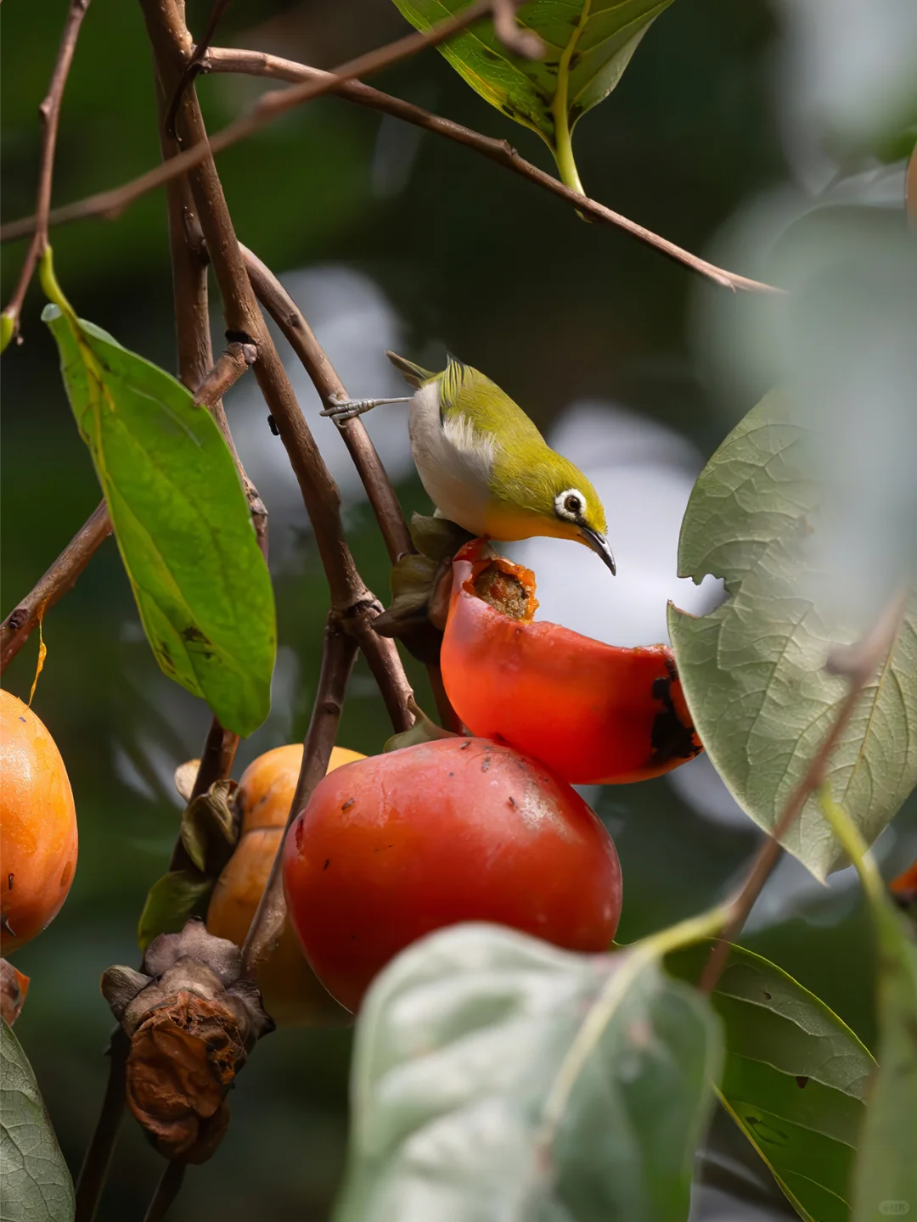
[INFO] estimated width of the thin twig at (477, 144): 0.004 m
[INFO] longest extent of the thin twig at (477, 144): 0.131 m
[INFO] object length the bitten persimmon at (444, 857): 0.060 m
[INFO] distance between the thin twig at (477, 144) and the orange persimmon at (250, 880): 0.171 m
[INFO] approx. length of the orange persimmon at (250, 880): 0.061 m
